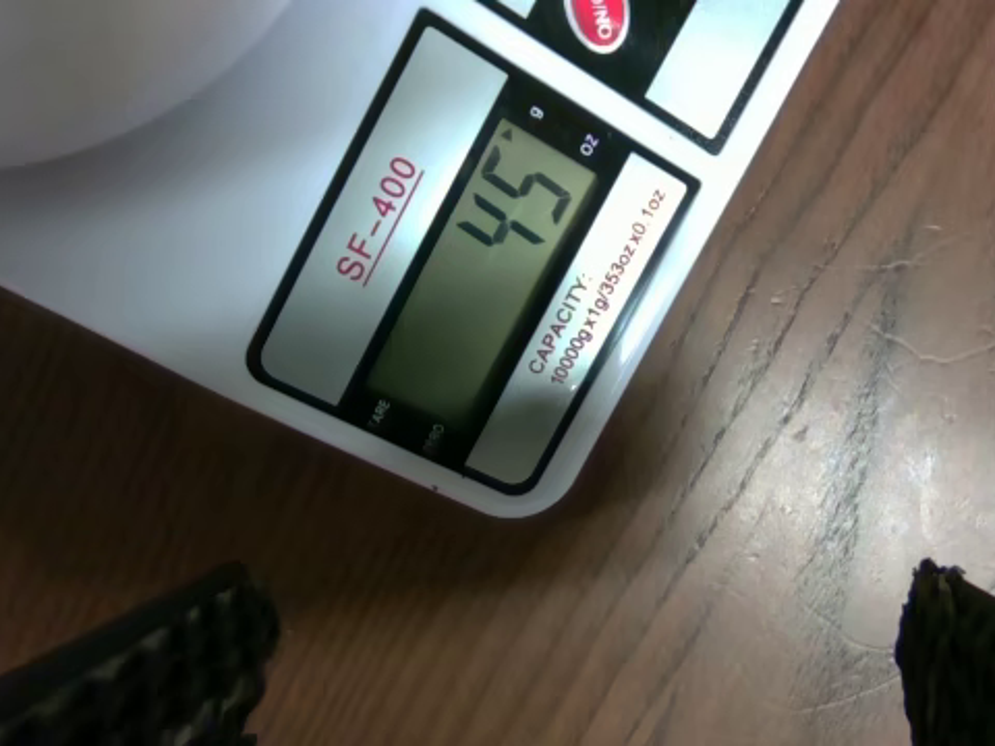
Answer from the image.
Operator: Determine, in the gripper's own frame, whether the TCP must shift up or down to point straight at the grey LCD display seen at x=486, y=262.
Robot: up
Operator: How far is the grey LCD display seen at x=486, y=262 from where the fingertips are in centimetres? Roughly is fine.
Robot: 6cm
